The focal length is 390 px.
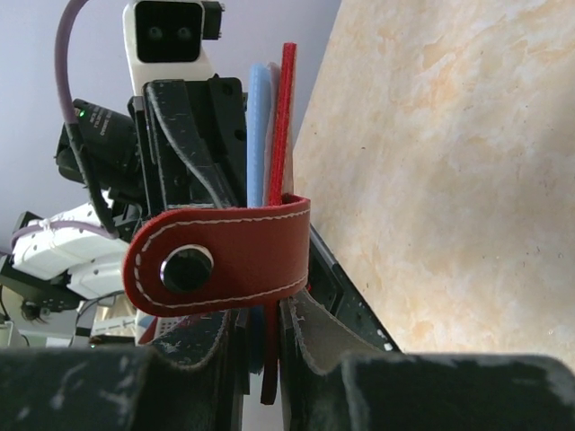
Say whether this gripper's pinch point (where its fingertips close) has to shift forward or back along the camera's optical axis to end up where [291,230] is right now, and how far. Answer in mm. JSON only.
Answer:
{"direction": "back", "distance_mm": 50}

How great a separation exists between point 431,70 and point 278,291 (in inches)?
13.62

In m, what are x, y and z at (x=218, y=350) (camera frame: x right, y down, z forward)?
(-0.013, 0.025, 0.071)

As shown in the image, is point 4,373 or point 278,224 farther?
point 278,224

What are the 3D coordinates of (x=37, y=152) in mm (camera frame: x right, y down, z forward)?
(-442, -112, 667)

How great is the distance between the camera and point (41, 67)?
2.033ft

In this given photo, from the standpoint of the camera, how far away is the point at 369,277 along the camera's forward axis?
15.82 inches

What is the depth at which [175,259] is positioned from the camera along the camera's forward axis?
83mm

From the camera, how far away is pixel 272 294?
97 mm

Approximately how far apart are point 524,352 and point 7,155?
0.784 metres

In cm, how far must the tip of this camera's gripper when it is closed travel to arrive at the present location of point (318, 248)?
38.2

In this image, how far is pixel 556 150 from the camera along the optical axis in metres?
0.238

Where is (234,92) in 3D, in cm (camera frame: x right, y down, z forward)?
(-3.5, -8.0, 25.3)

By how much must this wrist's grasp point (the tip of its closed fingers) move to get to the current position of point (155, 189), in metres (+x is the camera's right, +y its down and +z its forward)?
(-0.074, -0.038, 0.094)

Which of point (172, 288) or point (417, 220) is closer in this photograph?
point (172, 288)

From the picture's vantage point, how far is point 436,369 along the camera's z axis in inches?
1.31

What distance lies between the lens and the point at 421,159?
0.360 meters

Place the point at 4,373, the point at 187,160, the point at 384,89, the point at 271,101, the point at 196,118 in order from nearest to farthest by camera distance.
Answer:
the point at 4,373 < the point at 271,101 < the point at 187,160 < the point at 196,118 < the point at 384,89

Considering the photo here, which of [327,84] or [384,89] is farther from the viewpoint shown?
[327,84]

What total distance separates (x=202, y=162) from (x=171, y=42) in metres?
0.094

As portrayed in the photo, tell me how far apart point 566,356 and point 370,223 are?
0.756 ft

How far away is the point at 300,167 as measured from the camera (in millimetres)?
669

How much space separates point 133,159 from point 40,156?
19.12 inches

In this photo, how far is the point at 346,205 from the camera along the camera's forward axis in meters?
0.483

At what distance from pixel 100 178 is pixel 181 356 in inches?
10.75

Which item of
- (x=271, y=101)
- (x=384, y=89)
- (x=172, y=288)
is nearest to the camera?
(x=172, y=288)

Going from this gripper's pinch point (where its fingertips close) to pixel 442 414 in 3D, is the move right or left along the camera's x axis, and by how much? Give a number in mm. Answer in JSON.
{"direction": "right", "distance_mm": 21}
